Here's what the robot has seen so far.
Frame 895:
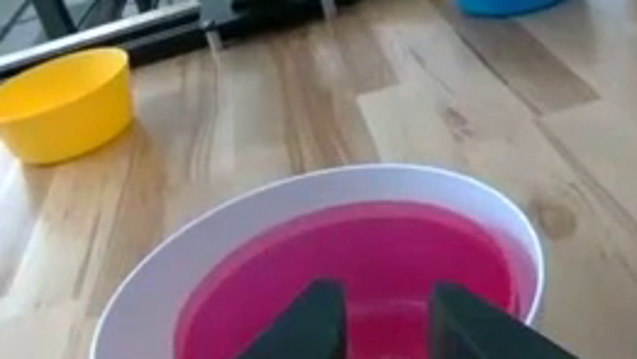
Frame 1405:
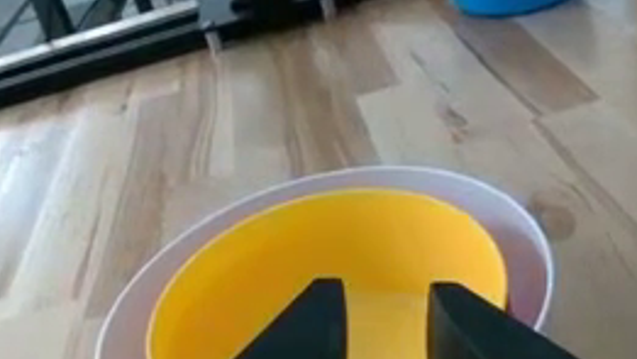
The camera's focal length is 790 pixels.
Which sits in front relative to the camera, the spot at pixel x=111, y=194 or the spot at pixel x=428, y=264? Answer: The spot at pixel x=428, y=264.
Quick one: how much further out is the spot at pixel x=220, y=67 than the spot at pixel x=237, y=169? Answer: 17.7 centimeters.
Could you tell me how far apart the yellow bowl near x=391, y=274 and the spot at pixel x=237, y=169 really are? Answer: 20.2 centimeters.
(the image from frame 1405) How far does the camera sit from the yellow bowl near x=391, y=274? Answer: 31.0 centimeters.
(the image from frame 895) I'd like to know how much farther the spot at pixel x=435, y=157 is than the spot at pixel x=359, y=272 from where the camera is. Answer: 12.3 centimeters.
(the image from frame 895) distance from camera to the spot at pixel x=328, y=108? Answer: 53.4 centimeters.
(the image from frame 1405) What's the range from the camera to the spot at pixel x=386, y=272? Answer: 31.1 centimeters.
